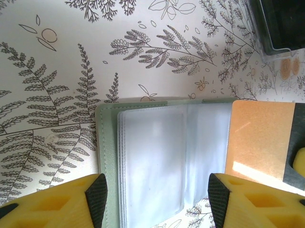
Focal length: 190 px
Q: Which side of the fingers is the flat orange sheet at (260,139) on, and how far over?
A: The horizontal offset in the image from the tool tip to the flat orange sheet at (260,139) is 67 mm to the right.
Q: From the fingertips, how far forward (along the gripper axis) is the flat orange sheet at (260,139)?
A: The axial distance from the jaws to the flat orange sheet at (260,139) is 32 mm.
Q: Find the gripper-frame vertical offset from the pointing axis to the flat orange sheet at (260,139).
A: In the end effector frame, the vertical misalignment between the approach axis and the flat orange sheet at (260,139) is 4 mm up.
